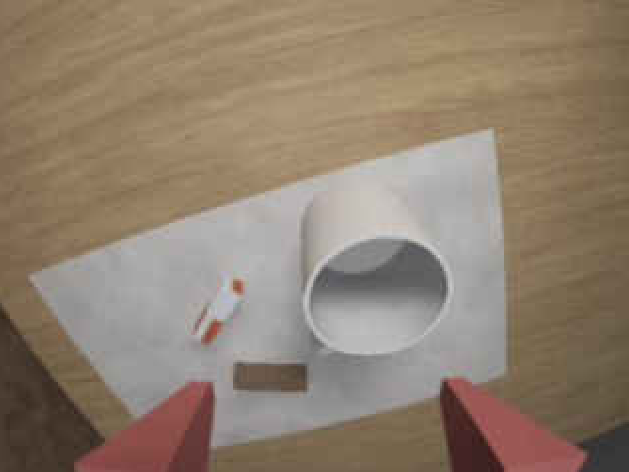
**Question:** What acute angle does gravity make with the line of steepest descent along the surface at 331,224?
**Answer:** 1 deg

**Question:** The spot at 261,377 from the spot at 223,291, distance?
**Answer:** 0.106m

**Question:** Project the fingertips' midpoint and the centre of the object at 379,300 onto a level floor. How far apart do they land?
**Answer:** 0.080m

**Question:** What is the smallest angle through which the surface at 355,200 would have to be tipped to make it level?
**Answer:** 88 deg

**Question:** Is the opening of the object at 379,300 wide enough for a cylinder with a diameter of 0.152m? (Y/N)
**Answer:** N

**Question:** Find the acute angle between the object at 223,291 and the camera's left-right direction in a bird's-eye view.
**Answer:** 57 deg

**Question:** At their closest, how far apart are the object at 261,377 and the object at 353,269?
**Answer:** 0.085m

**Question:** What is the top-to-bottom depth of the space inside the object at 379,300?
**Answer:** 0.096m

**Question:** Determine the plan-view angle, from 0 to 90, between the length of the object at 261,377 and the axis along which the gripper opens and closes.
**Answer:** 5 deg

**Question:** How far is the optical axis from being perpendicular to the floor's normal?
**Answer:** 61 deg

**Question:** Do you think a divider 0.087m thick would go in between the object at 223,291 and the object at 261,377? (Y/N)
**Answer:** N

